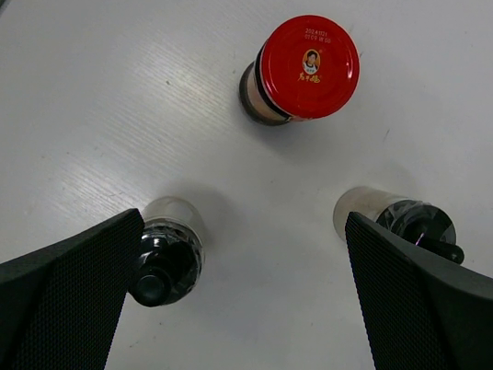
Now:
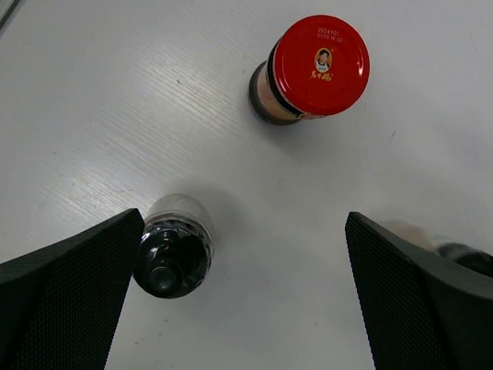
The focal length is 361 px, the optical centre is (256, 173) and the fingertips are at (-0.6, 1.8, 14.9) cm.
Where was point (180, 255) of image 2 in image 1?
[169, 262]
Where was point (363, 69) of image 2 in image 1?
[353, 70]
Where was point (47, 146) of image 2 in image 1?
[37, 151]
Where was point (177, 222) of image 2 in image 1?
[166, 228]
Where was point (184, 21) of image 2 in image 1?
[172, 21]
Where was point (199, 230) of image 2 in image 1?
[188, 236]
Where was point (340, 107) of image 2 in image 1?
[330, 109]
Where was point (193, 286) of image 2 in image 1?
[184, 292]
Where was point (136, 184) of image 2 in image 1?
[127, 187]
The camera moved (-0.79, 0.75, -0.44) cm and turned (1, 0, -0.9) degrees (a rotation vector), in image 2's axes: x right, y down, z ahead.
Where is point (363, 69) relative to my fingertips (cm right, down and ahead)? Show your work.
Match in image 1: (353, 70)
Lens distortion: small
With the camera's turn undone = (353, 70) rotated by (-1, 0, 0.9) degrees = (354, 78)
Shift in x = 354 - 363 = -9 px, too small to triangulate
Depth ≈ 24.0 cm
Right of the camera = (x - centre x) · depth / focal length = (363 - 256) · 24.0 / 361 = 7.1 cm
Down from the camera = (y - centre y) · depth / focal length = (69 - 173) · 24.0 / 361 = -6.9 cm
Offset = (right, down, depth) - fingertips = (7.1, -6.9, 24.0) - (-0.6, 1.8, 14.9) = (7.7, -8.7, 9.1) cm
Between the fingers? no
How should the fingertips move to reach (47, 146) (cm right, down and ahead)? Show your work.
Match in image 1: (37, 151)
Lens distortion: small, but there's too little parallax to triangulate reliably
Depth ≈ 33.3 cm
Right of the camera ≈ -19.5 cm
Down from the camera ≈ -2.5 cm
Offset = (right, down, depth) - fingertips = (-19.5, -2.5, 33.3) - (-0.6, 1.8, 14.9) = (-18.9, -4.3, 18.4) cm
Between the fingers? no
